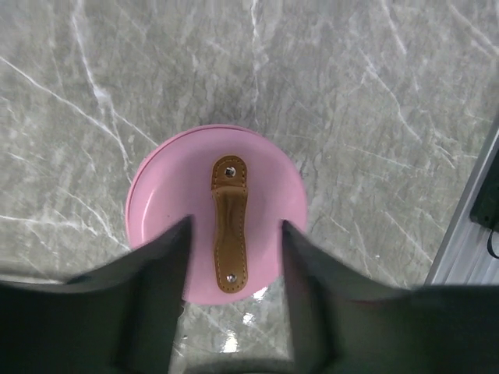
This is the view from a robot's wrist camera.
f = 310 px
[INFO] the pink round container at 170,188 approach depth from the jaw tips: 1.8 cm
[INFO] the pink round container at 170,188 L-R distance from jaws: left: 3.4 cm
